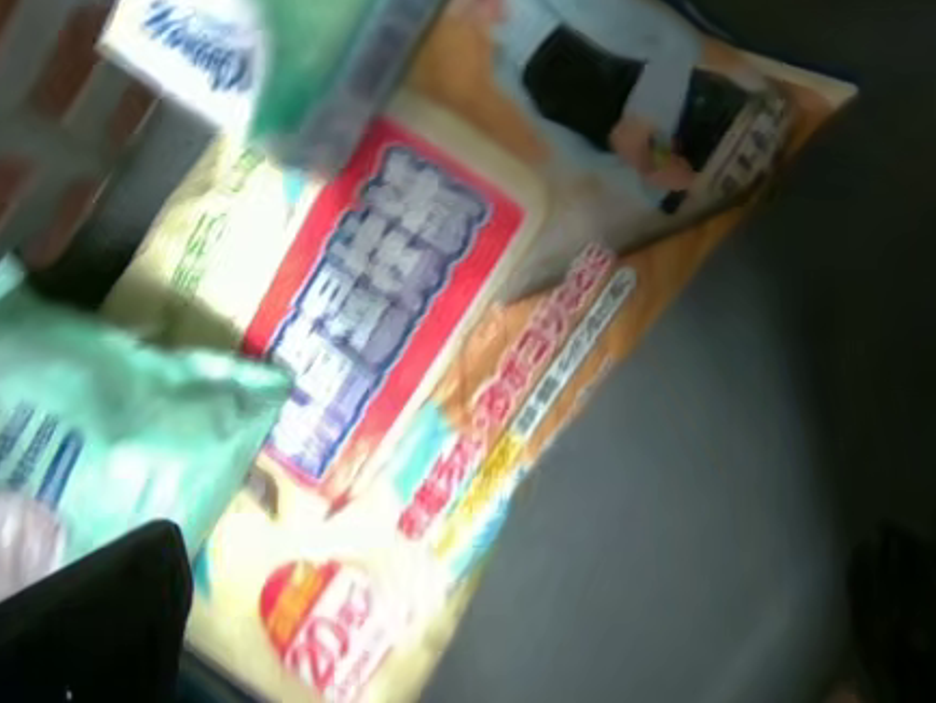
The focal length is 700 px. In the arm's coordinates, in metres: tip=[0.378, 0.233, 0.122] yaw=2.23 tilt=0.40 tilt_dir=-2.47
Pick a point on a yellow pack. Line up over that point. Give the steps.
Yellow pack: pixel (529, 337)
Spot straight below the gripper: (508, 448)
Offset right in the picture ≈ 0.005 m
Offset up in the picture ≈ 0.026 m
Picture right, in the arm's axes = (cos(yaw), sin(yaw)) = (cos(2.23), sin(2.23)) = (-0.612, 0.790)
Picture up, in the arm's axes = (-sin(yaw), cos(yaw)) = (-0.790, -0.612)
Move = offset right × picture right + offset up × picture up = 0.005 × (-0.612, 0.790) + 0.026 × (-0.790, -0.612) = (-0.024, -0.012) m
Goal = tip + move = (0.378, 0.233) + (-0.024, -0.012) = (0.354, 0.221) m
Length of the move = √((-0.024)² + (-0.012)²) = 0.027 m
Lined up to begin with (within 0.02 m)? 0.027 ≥ 0.02, so no
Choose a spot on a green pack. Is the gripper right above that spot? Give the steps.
Green pack: pixel (54, 423)
Spot straight below the gripper: (508, 448)
Offset right in the picture ≈ -0.098 m
Offset up in the picture ≈ 0.006 m
Picture right, in the arm's axes = (cos(yaw), sin(yaw)) = (cos(2.23), sin(2.23)) = (-0.612, 0.790)
Picture up, in the arm's axes = (-sin(yaw), cos(yaw)) = (-0.790, -0.612)
Move = offset right × picture right + offset up × picture up = -0.098 × (-0.612, 0.790) + 0.006 × (-0.790, -0.612) = (0.055, -0.081) m
Goal = tip + move = (0.378, 0.233) + (0.055, -0.081) = (0.433, 0.152) m
Length of the move = √(0.055² + (-0.081)²) = 0.098 m
Lined up (within 0.02 m)? 0.098 ≥ 0.02, so no
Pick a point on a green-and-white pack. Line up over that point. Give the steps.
Green-and-white pack: pixel (249, 14)
Spot straight below the gripper: (508, 448)
Offset right in the picture ≈ -0.046 m
Offset up in the picture ≈ 0.084 m
Picture right, in the arm's axes = (cos(yaw), sin(yaw)) = (cos(2.23), sin(2.23)) = (-0.612, 0.790)
Picture up, in the arm's axes = (-sin(yaw), cos(yaw)) = (-0.790, -0.612)
Move = offset right × picture right + offset up × picture up = -0.046 × (-0.612, 0.790) + 0.084 × (-0.790, -0.612) = (-0.038, -0.088) m
Goal = tip + move = (0.378, 0.233) + (-0.038, -0.088) = (0.340, 0.145) m
Length of the move = √((-0.038)² + (-0.088)²) = 0.096 m
Lined up to begin with (within 0.02 m)? 0.096 ≥ 0.02, so no
